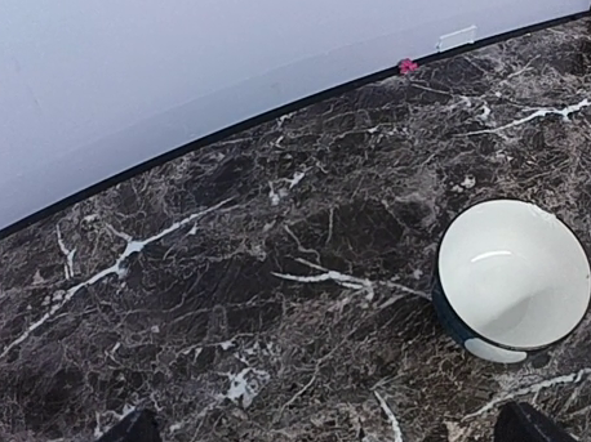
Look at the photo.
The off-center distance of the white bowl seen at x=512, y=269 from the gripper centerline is 0.142m to the right.
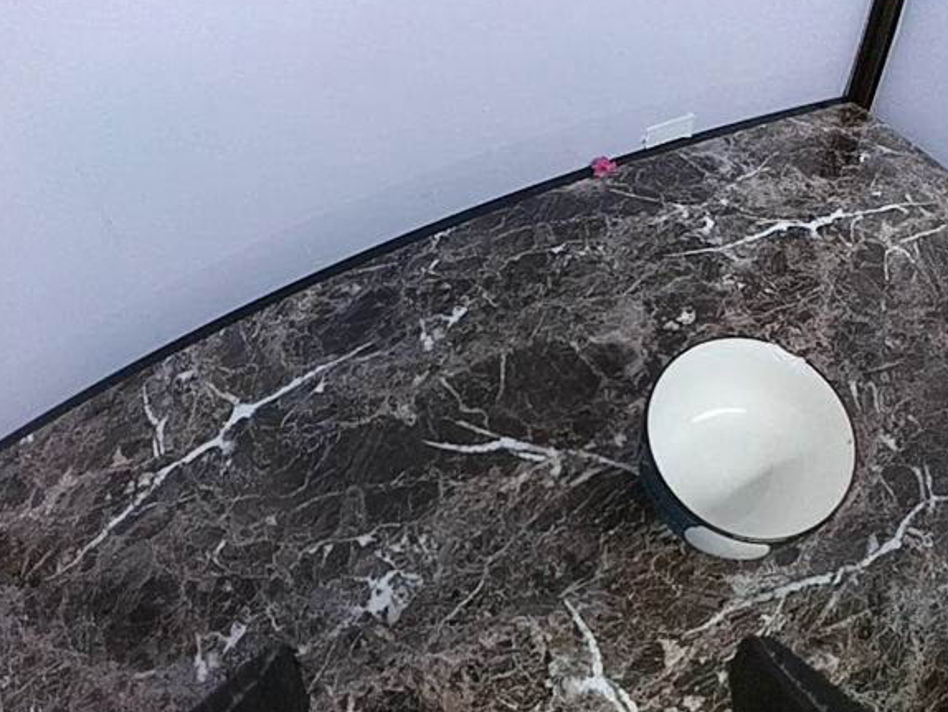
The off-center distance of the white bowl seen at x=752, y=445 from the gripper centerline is 0.134m to the right.
